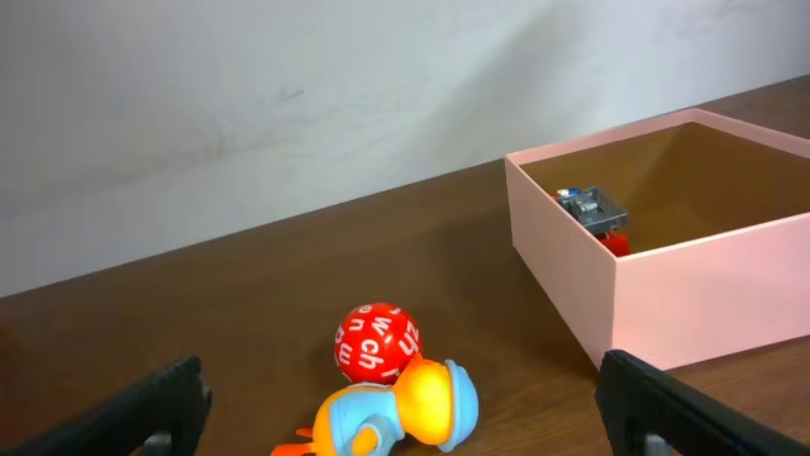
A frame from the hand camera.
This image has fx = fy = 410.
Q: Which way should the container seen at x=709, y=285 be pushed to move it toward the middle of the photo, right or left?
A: left
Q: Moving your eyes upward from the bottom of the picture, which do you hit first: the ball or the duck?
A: the duck
